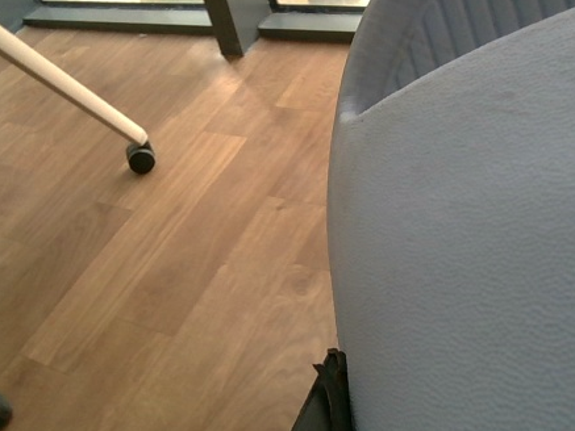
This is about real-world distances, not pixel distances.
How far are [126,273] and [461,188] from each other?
82.8 cm

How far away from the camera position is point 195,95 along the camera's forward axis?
1232 millimetres

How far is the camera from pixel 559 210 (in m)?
0.060

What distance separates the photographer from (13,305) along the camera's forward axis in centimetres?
85.3

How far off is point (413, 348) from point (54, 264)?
36.71 inches

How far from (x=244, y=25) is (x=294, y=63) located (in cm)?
15.6

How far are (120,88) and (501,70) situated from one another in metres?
1.374

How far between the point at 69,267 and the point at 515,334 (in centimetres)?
92.0

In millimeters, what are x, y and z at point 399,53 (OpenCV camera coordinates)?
(21, -30, 99)

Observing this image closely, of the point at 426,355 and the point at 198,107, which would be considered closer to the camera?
the point at 426,355

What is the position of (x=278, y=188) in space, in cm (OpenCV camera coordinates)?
(-1.5, -4.5, 91.0)

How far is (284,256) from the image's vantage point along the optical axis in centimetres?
79.0

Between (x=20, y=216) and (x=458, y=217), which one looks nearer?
(x=458, y=217)

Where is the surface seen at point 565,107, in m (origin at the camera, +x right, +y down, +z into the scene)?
(0.034, -0.013, 0.064)

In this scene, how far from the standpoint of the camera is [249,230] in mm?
849

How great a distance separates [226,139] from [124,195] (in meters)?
0.225

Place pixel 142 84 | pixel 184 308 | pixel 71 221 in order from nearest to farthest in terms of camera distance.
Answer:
pixel 184 308
pixel 71 221
pixel 142 84

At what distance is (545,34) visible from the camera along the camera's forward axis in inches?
2.70

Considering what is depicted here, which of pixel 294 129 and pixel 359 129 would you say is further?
pixel 294 129

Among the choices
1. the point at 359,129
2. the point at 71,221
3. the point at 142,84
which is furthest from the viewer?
the point at 142,84

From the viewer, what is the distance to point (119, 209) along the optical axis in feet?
3.187

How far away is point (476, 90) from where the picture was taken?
7.2 centimetres

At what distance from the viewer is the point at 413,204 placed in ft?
0.237
